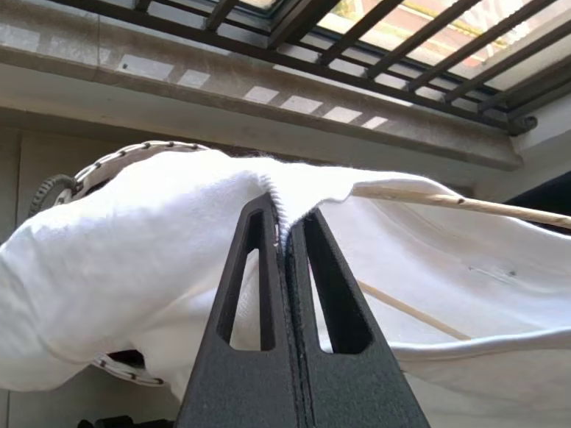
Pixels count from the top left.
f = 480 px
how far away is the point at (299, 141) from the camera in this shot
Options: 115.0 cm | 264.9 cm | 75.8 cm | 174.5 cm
115.0 cm
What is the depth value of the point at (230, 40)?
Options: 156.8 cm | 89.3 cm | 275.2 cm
89.3 cm
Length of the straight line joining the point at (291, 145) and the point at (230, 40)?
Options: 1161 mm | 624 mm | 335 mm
335 mm
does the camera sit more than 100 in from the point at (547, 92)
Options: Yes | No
No
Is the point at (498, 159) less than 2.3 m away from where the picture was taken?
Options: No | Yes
Yes
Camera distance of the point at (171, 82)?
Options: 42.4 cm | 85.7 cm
85.7 cm
